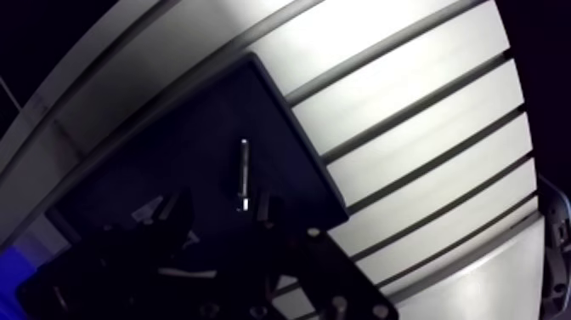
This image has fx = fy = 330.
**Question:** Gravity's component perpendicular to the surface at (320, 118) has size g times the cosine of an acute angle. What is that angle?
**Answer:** 0 deg

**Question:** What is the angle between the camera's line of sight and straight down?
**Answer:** 26 deg

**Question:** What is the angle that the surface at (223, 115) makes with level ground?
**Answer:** 1 deg

